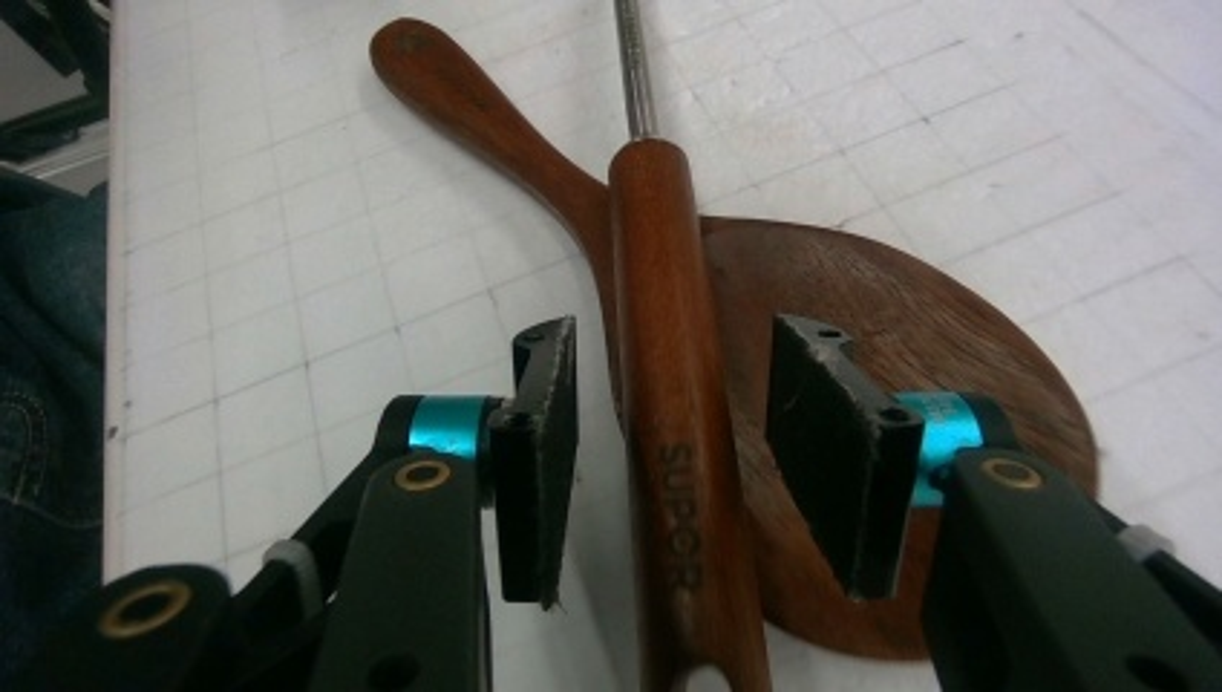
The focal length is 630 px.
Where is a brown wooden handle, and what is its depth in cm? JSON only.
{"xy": [698, 612], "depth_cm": 7.1}
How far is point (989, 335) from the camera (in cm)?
11.6
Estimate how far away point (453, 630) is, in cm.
5.0
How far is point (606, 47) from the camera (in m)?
0.19
